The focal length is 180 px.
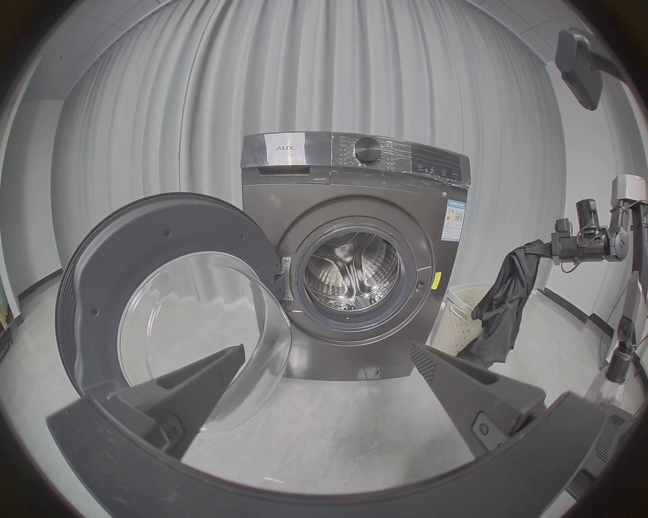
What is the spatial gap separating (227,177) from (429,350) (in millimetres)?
1103

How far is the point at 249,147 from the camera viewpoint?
358 millimetres

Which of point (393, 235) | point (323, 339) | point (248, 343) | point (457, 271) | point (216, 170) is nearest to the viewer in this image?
point (248, 343)

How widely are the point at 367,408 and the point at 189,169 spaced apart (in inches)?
57.69

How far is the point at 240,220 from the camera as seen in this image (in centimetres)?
28.9

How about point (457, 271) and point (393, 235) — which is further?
point (457, 271)

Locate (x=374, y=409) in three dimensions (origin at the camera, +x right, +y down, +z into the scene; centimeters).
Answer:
(19.3, 57.1, 51.8)

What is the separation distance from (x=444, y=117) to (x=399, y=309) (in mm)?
1171

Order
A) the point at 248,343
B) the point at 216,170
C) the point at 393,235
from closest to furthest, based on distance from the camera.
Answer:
1. the point at 248,343
2. the point at 393,235
3. the point at 216,170

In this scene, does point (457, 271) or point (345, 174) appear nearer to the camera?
point (345, 174)

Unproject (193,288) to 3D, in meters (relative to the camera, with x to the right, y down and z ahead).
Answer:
(-0.200, 0.046, 0.230)

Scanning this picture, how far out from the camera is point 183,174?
0.78m

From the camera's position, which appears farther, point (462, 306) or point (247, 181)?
point (462, 306)

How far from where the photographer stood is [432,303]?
49.7cm

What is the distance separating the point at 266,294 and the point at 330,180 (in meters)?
0.29

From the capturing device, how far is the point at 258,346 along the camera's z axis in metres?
0.38

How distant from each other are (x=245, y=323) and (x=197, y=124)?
3.759 feet

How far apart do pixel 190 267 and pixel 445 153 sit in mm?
600

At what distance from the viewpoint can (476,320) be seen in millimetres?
519

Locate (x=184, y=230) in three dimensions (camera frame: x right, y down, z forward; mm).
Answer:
(-191, -39, 200)

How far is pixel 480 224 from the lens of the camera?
0.97m

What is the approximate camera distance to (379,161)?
362mm

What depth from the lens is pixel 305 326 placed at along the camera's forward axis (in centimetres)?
54.0
